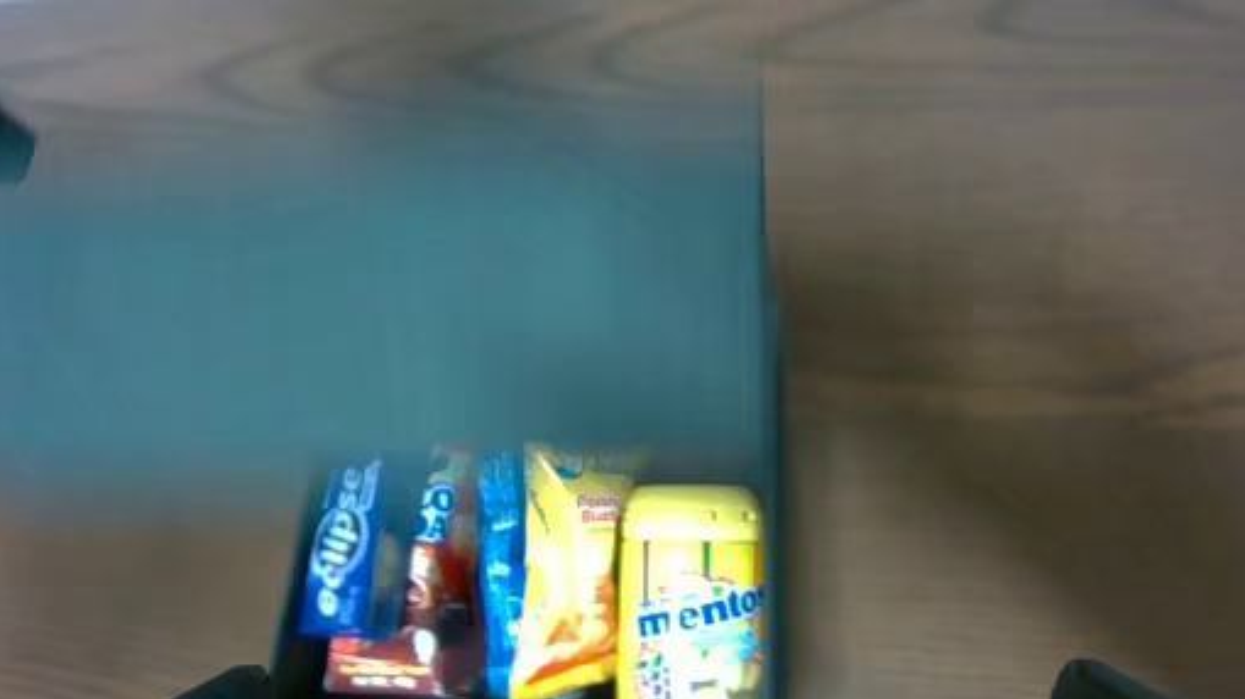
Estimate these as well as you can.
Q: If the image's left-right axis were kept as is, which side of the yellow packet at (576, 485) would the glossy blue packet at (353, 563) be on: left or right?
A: left
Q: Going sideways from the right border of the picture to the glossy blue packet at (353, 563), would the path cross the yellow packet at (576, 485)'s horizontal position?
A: yes
